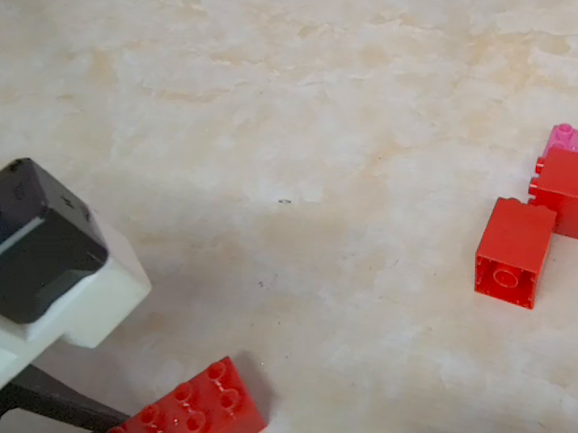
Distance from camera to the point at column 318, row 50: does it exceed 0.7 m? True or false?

false

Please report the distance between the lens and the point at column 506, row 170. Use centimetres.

It's roughly 32.5 cm from the lens.

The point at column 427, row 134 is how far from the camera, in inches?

Around 14.3 in.

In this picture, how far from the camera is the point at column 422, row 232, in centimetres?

31.3 cm or so.

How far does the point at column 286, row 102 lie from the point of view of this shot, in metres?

0.420 m or so.

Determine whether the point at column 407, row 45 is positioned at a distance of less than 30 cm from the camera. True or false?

false

